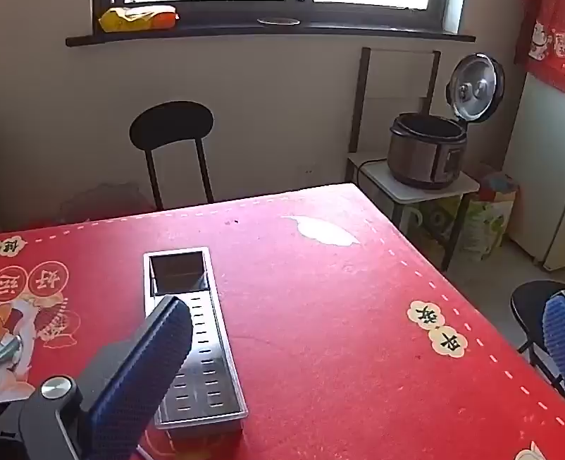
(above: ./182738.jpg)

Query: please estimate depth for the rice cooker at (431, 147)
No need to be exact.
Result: Roughly 1.4 metres
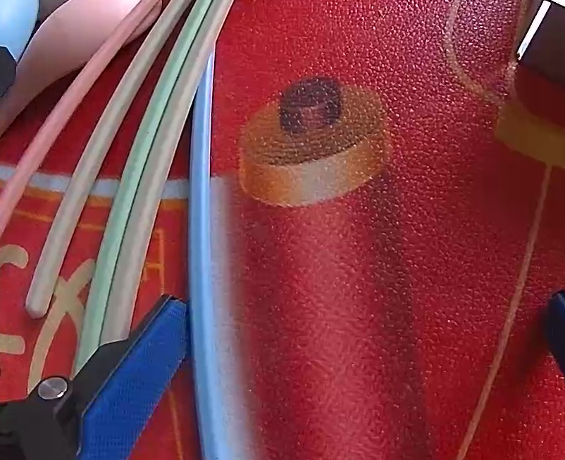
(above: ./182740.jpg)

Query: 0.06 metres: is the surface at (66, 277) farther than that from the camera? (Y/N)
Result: Y
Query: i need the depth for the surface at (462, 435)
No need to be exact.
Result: Roughly 0.1 metres
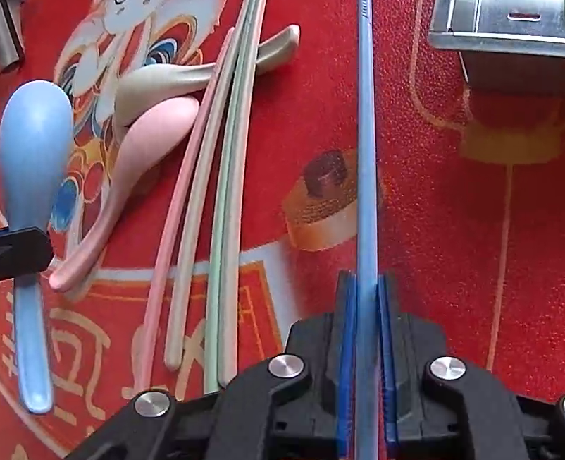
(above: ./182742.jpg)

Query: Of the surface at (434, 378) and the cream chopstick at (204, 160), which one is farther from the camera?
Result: The cream chopstick at (204, 160)
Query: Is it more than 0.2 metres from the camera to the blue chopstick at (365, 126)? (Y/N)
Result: N
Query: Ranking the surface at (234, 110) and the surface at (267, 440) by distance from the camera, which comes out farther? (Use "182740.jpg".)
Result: The surface at (234, 110)
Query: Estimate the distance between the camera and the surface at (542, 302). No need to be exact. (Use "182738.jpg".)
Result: Roughly 1.0 metres
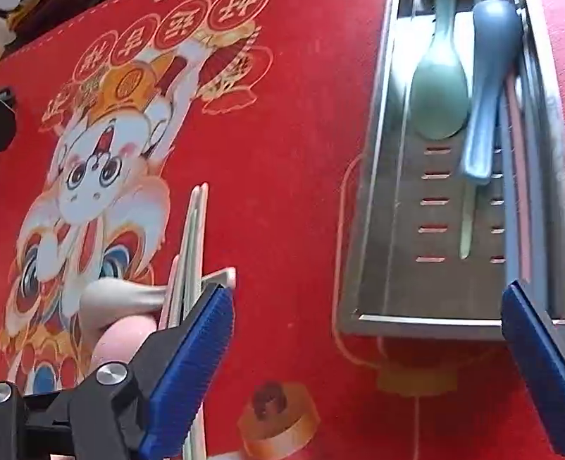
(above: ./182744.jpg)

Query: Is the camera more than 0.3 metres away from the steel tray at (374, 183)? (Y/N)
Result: N
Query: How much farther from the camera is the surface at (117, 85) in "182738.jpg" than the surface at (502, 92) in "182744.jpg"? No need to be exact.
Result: 1.1 metres
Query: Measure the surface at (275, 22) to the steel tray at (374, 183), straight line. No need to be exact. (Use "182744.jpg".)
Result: Roughly 0.2 metres
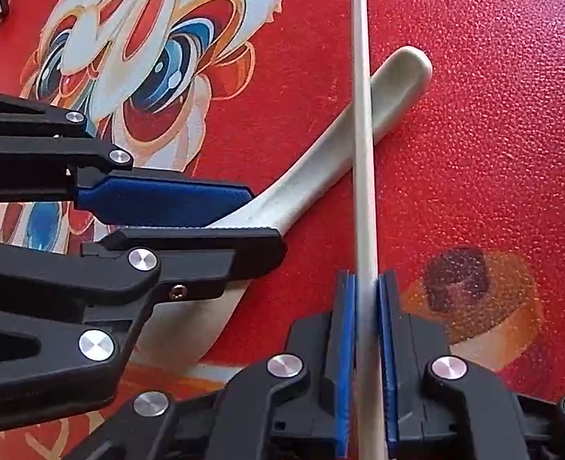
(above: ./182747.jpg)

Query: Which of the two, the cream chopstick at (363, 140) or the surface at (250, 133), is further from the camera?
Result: The surface at (250, 133)
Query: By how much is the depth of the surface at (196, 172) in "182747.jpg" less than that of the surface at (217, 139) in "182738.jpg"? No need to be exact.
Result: 1.3 metres
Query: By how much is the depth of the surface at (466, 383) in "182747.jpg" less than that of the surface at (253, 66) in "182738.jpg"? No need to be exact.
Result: 1.3 metres
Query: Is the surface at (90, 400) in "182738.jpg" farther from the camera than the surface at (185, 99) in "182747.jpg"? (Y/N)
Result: N
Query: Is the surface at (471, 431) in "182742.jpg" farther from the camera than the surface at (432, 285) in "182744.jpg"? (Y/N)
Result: N
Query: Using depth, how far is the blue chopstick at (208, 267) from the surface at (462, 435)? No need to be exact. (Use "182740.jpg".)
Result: Roughly 0.1 metres
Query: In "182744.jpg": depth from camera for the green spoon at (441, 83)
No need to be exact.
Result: Roughly 0.2 metres
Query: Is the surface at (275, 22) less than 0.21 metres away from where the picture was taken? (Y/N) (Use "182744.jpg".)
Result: N
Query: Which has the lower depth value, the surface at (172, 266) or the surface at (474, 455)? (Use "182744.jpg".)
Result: The surface at (474, 455)
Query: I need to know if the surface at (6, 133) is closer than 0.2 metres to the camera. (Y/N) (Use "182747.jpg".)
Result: Y
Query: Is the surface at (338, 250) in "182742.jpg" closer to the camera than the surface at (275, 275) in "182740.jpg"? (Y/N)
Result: N
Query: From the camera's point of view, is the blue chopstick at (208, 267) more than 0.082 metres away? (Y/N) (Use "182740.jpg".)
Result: Y
